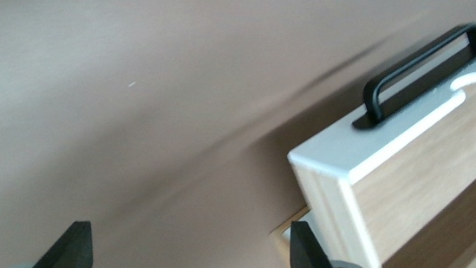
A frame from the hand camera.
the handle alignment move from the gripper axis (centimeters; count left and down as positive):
(-29.6, -12.3)
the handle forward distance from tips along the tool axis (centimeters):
21.6
